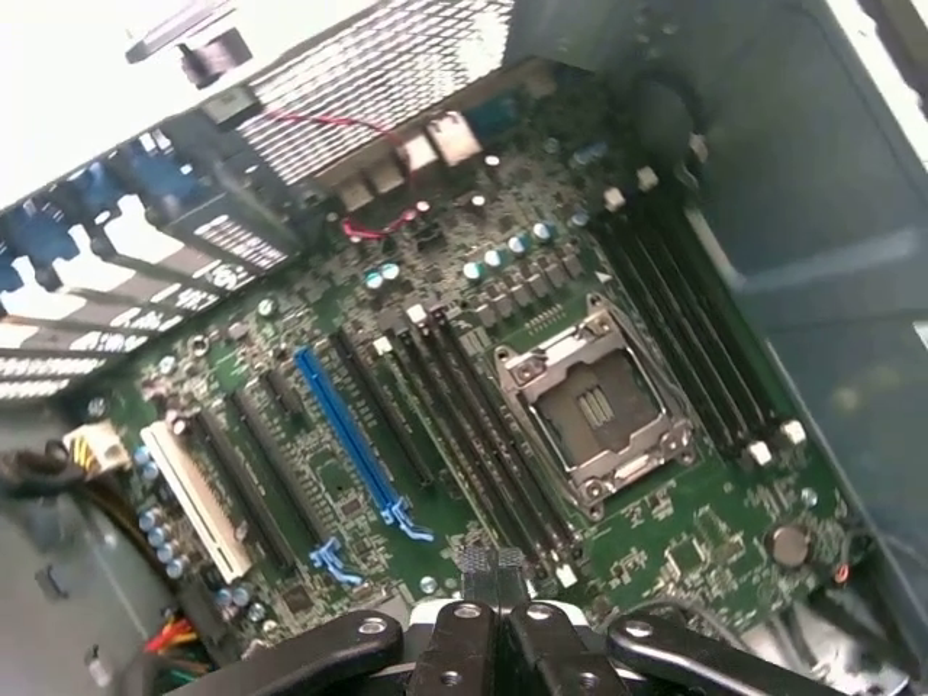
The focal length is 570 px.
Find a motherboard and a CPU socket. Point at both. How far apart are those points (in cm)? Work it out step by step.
Motherboard: pixel (527, 369), depth ~ 29.1 cm
CPU socket: pixel (595, 392), depth ~ 29.7 cm
Difference across the image ~ 3.8 cm
Depth difference = 29.7 - 29.1 = 0.6 cm
Total distance = sqrt(difference across the image**2 + depth difference**2) = sqrt(3.8**2 + 0.6**2) = 3.8 cm
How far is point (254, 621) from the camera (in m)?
0.290
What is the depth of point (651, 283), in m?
0.296
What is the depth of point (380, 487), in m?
0.286
